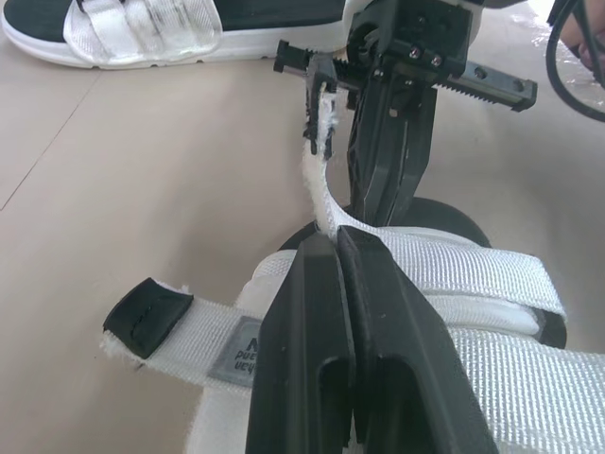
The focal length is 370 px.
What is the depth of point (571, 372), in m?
0.08
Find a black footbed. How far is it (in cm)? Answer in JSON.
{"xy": [39, 19], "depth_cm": 24.6}
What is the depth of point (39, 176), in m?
0.19
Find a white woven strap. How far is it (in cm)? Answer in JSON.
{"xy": [108, 32], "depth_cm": 24.1}
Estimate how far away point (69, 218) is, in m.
0.18
